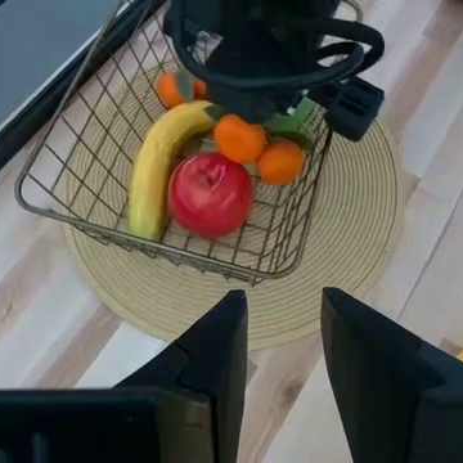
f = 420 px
<question>I need to line up with the smooth red apple at <211, 194>. How far sideways (cm)? Number only. Count right as positive.</question>
<answer>-4.0</answer>
<question>Sideways adjustment for the curved yellow banana at <153, 167> (cm)? Number only. Positive means right.</question>
<answer>-10.2</answer>
<question>Would the gripper still be short of the curved yellow banana at <153, 167> after advancing 60 cm in the direction it points?</question>
<answer>No.</answer>
<question>How far must I push the gripper forward so the fingertips line up with the smooth red apple at <211, 194> (cm)? Number only.</question>
<answer>26.5</answer>
